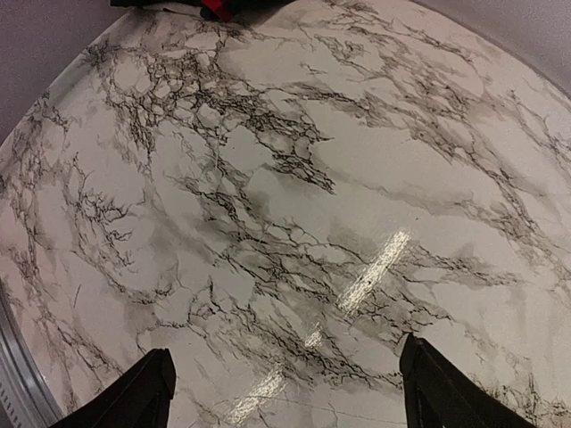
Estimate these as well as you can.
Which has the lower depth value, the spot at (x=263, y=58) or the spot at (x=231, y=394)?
The spot at (x=231, y=394)
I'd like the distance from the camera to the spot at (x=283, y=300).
Approx. 24.8cm
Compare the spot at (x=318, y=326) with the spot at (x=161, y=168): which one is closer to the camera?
The spot at (x=318, y=326)
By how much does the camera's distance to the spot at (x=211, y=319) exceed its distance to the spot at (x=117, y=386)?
Approx. 18.3cm
